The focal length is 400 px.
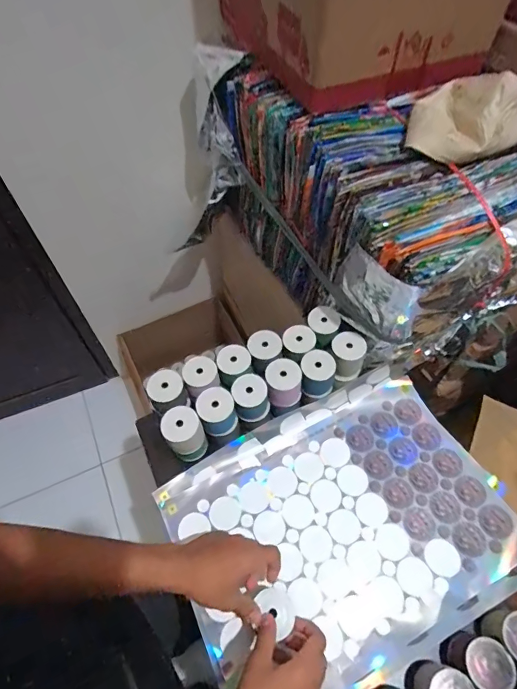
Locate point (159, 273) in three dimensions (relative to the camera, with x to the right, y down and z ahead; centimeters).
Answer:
(-31.8, -23.0, 128.7)

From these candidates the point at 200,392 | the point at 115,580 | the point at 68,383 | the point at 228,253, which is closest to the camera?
the point at 115,580

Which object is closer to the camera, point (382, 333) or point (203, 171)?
point (382, 333)

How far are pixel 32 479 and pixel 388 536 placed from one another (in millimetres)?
1289

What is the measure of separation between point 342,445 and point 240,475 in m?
0.182

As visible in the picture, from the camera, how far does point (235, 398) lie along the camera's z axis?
60.9cm

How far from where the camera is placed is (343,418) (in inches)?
27.97

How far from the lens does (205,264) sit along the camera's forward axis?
1.292 m

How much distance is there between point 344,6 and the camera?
51.6cm

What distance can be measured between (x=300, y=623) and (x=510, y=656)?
9.97 inches

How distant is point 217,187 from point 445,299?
0.566 meters

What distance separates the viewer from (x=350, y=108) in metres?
0.617

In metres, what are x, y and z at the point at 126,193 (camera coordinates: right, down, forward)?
(-0.434, -0.496, 1.311)

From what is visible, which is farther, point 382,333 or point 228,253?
point 228,253

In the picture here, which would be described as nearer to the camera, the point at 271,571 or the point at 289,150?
the point at 271,571

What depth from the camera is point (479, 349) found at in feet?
3.243

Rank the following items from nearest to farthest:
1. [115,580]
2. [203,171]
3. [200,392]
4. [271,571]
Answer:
[115,580], [271,571], [200,392], [203,171]

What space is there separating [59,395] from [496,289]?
151.3 centimetres

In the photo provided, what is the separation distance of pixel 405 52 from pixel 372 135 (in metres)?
0.128

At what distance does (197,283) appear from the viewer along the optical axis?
1.345m

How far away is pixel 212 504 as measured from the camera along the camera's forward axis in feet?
2.087

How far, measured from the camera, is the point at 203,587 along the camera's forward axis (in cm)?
45.2

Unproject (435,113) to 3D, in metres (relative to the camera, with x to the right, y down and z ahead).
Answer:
(0.253, -0.330, 0.570)
